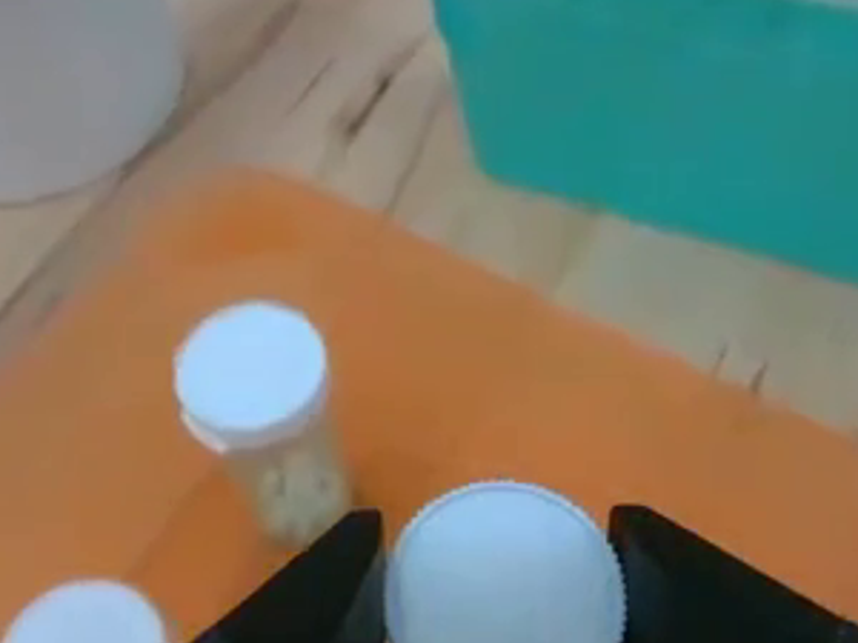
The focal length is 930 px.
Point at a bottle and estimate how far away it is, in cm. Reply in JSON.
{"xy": [250, 355], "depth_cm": 16.1}
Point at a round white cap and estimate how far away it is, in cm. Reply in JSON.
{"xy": [504, 575], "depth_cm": 9.6}
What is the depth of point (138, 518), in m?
0.216
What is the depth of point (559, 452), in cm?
21.8
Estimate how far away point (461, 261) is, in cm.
25.0
